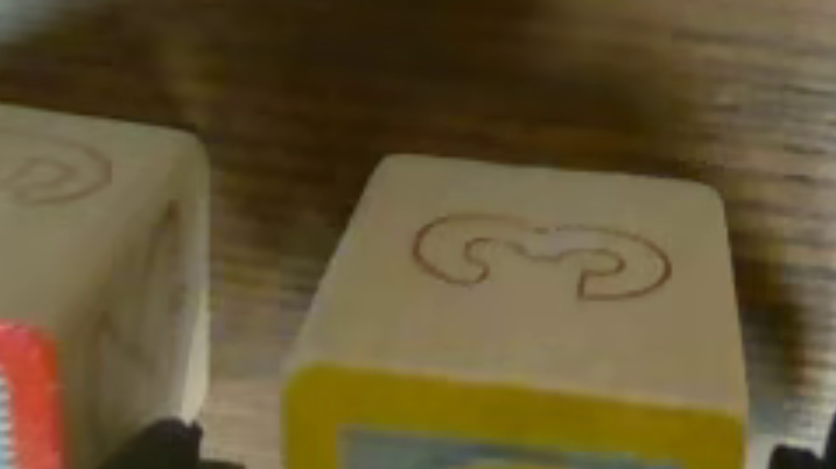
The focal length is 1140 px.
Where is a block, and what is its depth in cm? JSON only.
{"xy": [512, 372], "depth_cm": 7.2}
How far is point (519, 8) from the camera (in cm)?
9.2
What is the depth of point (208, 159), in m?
0.103
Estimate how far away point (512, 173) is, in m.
0.096
